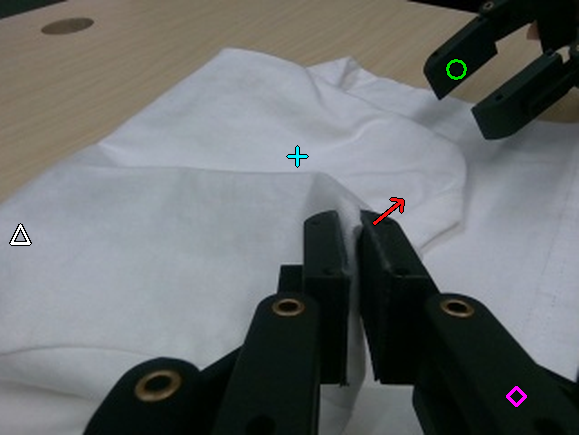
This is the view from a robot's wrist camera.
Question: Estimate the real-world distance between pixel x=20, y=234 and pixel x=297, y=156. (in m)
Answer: 0.136

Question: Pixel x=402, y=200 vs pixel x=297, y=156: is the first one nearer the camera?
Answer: yes

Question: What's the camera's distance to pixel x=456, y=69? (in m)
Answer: 0.208

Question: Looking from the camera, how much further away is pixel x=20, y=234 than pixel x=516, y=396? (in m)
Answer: 0.121

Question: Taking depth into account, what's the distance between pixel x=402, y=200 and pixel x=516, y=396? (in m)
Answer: 0.153

